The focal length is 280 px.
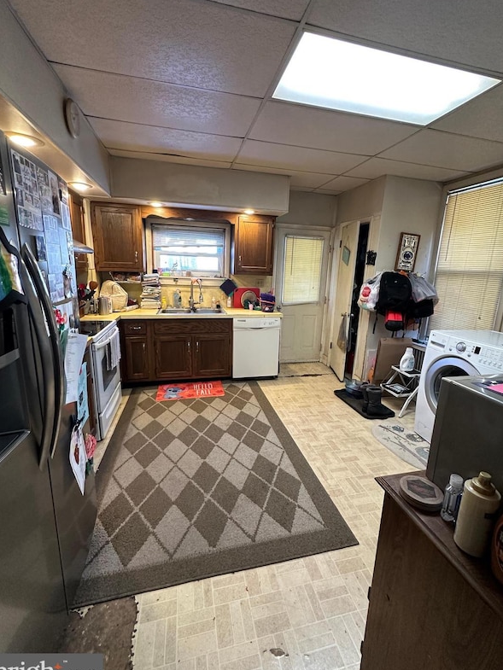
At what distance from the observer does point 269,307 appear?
3.83 metres

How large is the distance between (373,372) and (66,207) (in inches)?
131

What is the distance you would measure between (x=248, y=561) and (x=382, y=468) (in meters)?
1.26

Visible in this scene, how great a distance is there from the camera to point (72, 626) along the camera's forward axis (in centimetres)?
124

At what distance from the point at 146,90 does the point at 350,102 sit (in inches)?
51.0

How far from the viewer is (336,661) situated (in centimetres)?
115

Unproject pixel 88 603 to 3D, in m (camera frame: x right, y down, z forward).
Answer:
(-0.73, 1.21, 1.33)

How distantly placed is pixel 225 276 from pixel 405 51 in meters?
2.96

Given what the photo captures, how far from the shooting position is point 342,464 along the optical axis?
225 centimetres

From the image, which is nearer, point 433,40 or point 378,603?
point 378,603

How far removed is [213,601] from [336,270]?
383cm

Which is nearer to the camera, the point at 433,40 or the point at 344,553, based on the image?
the point at 433,40

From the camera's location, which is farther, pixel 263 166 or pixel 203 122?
pixel 263 166

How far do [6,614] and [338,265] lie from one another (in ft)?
13.8

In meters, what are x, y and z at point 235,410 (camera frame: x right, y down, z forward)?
(-0.17, 0.80, 3.05)

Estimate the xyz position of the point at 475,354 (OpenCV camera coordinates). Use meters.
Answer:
(1.67, 0.14, 2.08)

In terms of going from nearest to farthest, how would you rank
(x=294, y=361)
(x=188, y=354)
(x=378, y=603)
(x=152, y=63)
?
(x=378, y=603)
(x=152, y=63)
(x=188, y=354)
(x=294, y=361)

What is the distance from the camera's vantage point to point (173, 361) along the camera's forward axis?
3535 millimetres

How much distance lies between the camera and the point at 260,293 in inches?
159

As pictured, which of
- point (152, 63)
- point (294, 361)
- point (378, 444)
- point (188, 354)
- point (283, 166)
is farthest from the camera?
point (294, 361)

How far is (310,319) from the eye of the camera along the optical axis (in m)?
4.49

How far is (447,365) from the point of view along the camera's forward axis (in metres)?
2.35

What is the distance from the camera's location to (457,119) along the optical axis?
1865 millimetres
